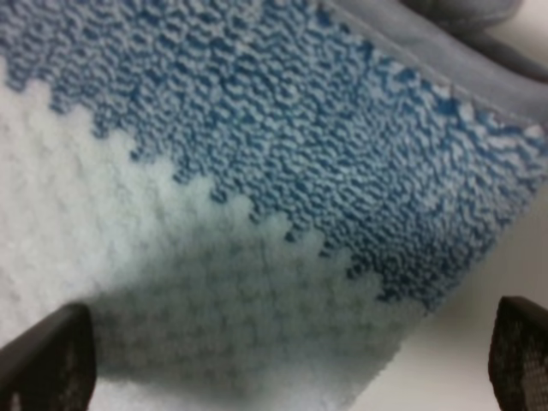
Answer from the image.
Between the surface at x=317, y=175 and the surface at x=465, y=384, how much farther out is the latter? Answer: 3.8 centimetres.
The surface at x=100, y=385 or the surface at x=445, y=24: which one is nearer the camera? Answer: The surface at x=445, y=24.
Under 4.6 centimetres from the camera, the surface at x=282, y=78? Answer: No.
Depth estimate for the surface at x=371, y=368, please. Answer: 12.1 centimetres.
If I drew a straight line from the surface at x=445, y=24 to the surface at x=100, y=385, how long would it be? Answer: 10.9 centimetres.
Give me the direct distance from the surface at x=54, y=88 to the surface at x=371, y=368. Answer: 9.0 centimetres.
